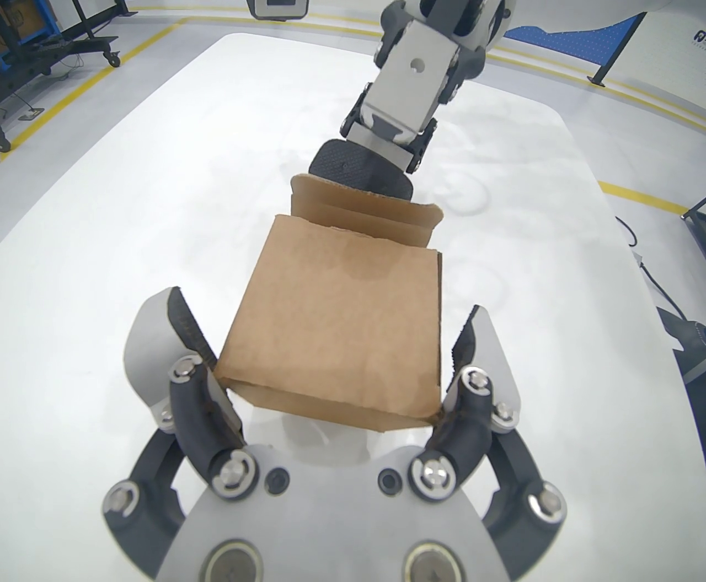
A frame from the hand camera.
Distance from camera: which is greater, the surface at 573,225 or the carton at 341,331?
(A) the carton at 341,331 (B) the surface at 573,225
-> B
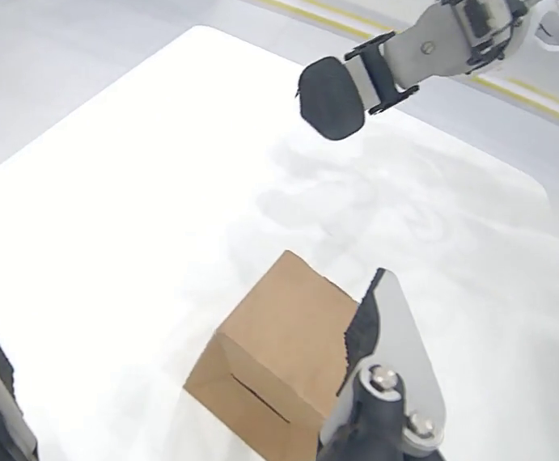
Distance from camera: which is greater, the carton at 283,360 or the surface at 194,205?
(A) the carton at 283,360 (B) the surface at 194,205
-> B
